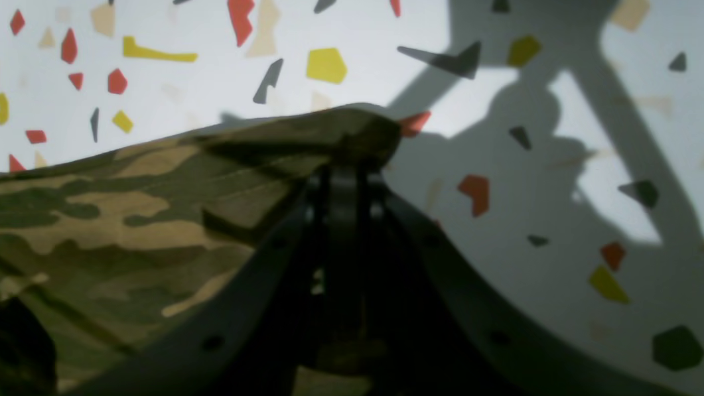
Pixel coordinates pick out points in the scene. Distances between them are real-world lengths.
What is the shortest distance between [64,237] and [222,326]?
13.3cm

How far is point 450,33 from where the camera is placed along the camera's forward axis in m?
0.103

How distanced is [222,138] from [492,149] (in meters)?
0.089

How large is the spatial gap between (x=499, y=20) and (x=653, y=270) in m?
0.085

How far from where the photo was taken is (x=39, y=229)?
0.153m

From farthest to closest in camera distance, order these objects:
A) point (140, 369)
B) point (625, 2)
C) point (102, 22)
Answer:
point (102, 22) > point (625, 2) > point (140, 369)

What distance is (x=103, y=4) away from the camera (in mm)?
128

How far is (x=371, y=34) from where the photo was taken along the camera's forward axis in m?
0.108

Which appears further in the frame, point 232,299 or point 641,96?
point 641,96

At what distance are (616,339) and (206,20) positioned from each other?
16.6 centimetres

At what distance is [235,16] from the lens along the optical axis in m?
0.117

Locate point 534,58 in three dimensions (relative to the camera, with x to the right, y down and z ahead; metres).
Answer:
(0.050, -0.039, 0.100)

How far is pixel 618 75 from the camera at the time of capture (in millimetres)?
96

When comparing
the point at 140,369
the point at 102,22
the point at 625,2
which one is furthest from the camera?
the point at 102,22

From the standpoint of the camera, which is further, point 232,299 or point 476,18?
point 476,18

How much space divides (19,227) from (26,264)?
0.053 feet

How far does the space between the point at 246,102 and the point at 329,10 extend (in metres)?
0.040

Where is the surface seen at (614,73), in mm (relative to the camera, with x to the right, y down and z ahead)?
(70, -33, 96)

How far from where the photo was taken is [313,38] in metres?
0.113

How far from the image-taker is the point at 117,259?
0.147m

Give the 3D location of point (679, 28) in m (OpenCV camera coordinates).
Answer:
(0.083, -0.043, 0.091)

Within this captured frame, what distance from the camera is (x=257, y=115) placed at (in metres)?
0.123
